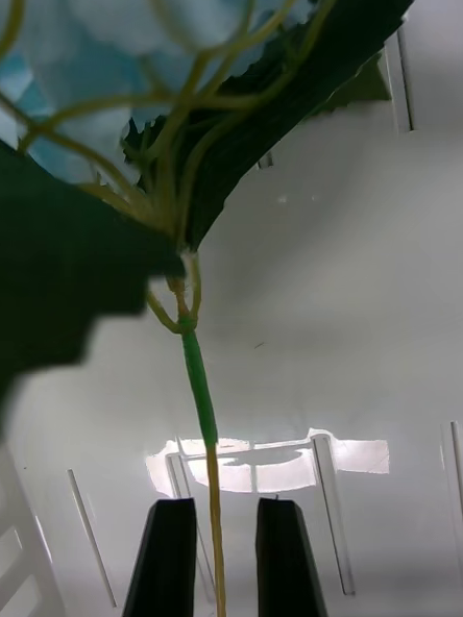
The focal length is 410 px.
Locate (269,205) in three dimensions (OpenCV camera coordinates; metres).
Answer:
(0.013, -0.036, 0.144)

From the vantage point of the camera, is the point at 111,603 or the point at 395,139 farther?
the point at 111,603

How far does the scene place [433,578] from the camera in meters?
0.165

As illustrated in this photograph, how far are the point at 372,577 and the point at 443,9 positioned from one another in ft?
0.688

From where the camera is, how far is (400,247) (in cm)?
14.1

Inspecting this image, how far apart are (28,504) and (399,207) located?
0.200 metres

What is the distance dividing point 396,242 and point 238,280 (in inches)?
2.24

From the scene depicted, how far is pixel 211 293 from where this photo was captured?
0.505 ft

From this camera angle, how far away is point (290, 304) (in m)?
0.151

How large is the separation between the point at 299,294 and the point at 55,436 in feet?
0.399

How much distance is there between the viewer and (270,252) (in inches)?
5.81

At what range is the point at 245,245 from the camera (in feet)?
0.486

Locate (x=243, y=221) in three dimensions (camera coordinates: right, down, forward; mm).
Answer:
(4, -31, 146)

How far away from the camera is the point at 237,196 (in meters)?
0.145

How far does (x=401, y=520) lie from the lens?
162mm

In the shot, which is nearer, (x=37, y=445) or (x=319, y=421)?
(x=319, y=421)

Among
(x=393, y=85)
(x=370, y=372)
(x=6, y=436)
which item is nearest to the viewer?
(x=393, y=85)

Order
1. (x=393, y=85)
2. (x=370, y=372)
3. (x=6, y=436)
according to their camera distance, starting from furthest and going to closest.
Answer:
(x=6, y=436) > (x=370, y=372) > (x=393, y=85)

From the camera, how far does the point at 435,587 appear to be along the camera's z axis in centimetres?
16.6

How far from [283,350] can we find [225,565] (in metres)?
0.103

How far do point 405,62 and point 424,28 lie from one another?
0.011 meters

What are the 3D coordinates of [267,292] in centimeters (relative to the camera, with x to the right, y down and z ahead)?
(1.3, -0.6, 15.1)
